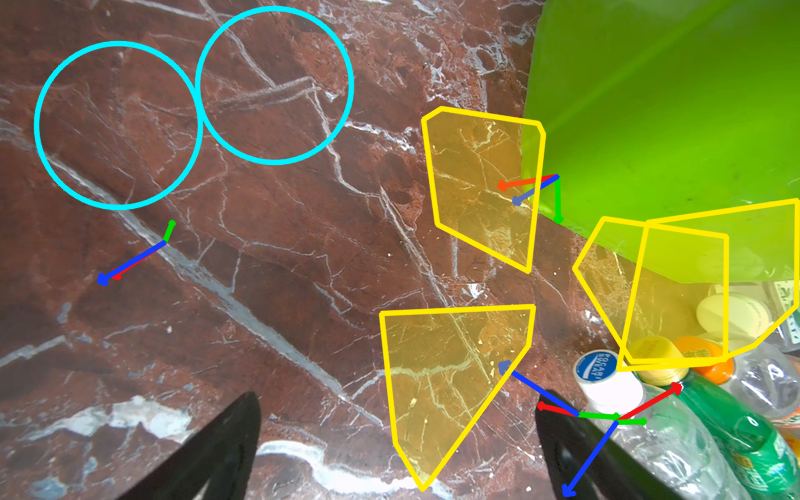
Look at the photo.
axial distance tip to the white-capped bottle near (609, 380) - 5 centimeters
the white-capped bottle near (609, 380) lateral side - Right
